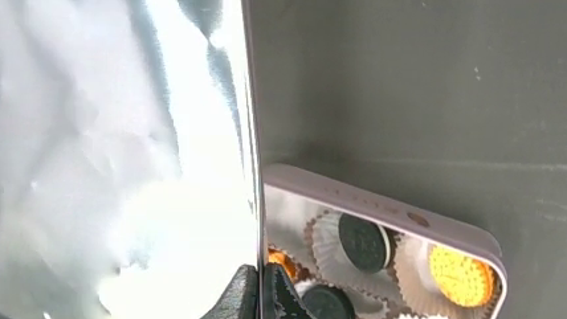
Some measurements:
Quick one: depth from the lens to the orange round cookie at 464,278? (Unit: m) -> around 0.33 m
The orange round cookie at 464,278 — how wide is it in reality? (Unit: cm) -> around 4 cm
